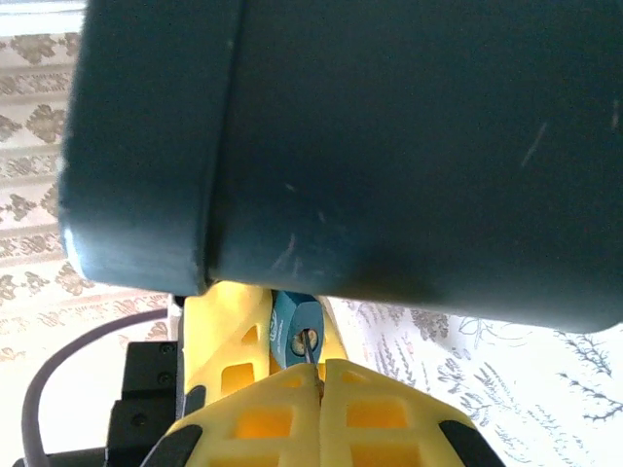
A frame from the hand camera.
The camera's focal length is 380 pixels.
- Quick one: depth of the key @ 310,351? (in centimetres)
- 10.8cm
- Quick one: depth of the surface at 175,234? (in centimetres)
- 5.3cm
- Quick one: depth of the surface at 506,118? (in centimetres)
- 5.3cm
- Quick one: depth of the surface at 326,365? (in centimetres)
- 8.6cm
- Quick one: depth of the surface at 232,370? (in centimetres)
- 11.1cm
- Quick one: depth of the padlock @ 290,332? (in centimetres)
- 10.5cm
